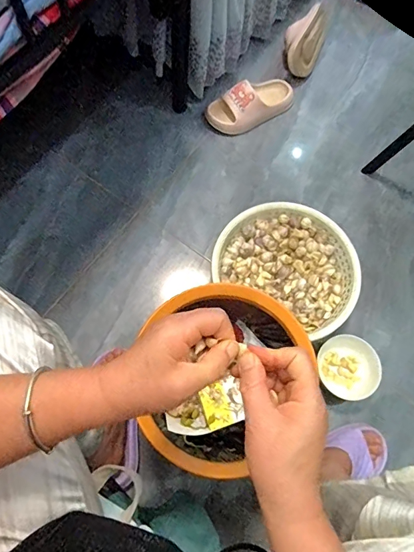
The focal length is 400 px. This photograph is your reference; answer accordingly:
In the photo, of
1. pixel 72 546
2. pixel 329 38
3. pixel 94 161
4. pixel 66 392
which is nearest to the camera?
pixel 66 392

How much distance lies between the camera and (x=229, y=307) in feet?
2.22

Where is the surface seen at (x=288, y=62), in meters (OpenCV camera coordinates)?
(0.209, -0.548, 1.023)

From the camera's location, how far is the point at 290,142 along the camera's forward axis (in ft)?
3.31

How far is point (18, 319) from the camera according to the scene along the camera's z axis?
1.369 ft

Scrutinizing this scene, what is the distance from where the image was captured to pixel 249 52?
1084 millimetres

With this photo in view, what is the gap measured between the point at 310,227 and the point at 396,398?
39.0 centimetres

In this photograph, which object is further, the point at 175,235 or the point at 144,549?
the point at 175,235

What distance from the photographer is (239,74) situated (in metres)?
1.07

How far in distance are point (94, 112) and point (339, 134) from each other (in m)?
0.62

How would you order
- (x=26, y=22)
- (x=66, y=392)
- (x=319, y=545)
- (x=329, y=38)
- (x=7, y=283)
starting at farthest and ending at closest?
(x=329, y=38) → (x=7, y=283) → (x=26, y=22) → (x=66, y=392) → (x=319, y=545)

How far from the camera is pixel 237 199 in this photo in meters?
0.95

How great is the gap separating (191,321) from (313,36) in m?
1.04

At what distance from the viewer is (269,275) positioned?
2.738ft

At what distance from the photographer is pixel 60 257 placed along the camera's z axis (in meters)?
0.91

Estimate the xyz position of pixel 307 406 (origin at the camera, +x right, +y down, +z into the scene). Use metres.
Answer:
(0.077, 0.100, 0.306)

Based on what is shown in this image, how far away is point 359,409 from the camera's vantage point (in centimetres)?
80.2

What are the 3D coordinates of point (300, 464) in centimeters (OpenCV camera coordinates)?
(6.8, 13.8, 29.1)

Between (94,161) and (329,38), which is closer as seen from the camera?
(94,161)

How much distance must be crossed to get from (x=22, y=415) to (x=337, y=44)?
1230mm

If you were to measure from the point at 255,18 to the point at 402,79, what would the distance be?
0.44m

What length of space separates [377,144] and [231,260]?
1.721 feet

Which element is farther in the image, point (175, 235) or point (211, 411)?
point (175, 235)
